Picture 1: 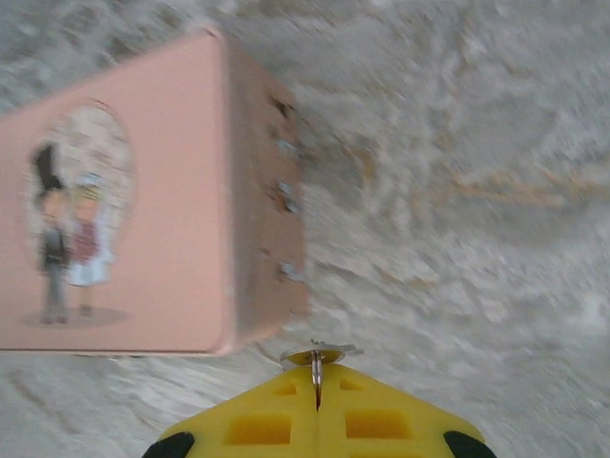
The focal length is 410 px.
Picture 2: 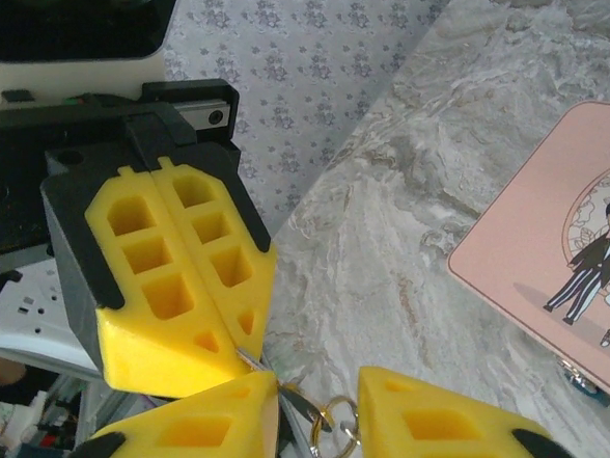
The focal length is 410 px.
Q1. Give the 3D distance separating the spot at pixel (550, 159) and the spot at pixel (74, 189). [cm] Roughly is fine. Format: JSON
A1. {"estimate_cm": 34}

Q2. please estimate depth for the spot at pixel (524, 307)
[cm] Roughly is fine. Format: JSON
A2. {"estimate_cm": 28}

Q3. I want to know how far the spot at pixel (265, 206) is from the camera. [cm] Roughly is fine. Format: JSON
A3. {"estimate_cm": 82}

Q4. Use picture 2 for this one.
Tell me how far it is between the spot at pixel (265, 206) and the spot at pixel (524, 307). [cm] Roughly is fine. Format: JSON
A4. {"estimate_cm": 60}

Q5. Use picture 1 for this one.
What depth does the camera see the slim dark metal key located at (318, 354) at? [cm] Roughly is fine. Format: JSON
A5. {"estimate_cm": 9}

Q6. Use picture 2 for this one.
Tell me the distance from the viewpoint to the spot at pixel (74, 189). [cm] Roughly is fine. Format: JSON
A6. {"estimate_cm": 10}

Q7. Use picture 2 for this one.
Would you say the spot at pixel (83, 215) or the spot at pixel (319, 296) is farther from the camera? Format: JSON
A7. {"estimate": "spot at pixel (319, 296)"}

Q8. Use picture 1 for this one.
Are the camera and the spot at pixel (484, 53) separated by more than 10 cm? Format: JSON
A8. {"estimate": true}

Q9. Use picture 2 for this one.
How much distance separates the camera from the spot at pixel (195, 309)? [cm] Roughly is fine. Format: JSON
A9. {"estimate_cm": 10}

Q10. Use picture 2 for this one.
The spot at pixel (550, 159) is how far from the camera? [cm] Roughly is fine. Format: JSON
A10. {"estimate_cm": 32}

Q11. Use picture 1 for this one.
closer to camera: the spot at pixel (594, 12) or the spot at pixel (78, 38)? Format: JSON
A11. {"estimate": "spot at pixel (594, 12)"}

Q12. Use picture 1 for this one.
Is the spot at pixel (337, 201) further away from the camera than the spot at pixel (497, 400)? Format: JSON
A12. {"estimate": true}

